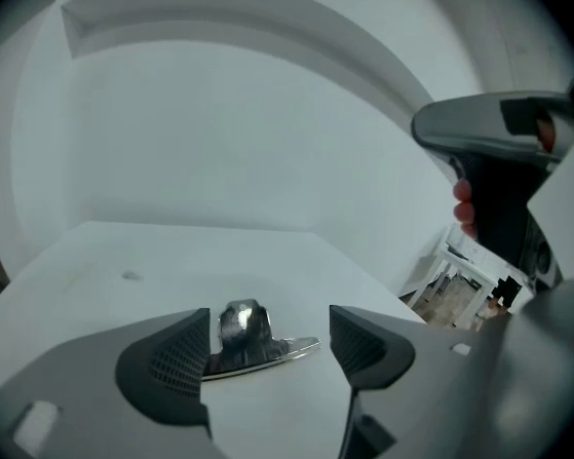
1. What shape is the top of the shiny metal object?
Rounded, like a dome
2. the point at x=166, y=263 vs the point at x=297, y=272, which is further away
the point at x=297, y=272
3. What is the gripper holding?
It doesn't seem to be holding anything, as its jaws are open with a shiny metal object in view between them.
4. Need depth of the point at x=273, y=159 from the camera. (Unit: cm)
44 centimetres
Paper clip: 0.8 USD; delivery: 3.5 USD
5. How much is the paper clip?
0.8 USD
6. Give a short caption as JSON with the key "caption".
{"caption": "Open gripper jaws over a white surface with a shiny metal object"}
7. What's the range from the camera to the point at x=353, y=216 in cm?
64 centimetres
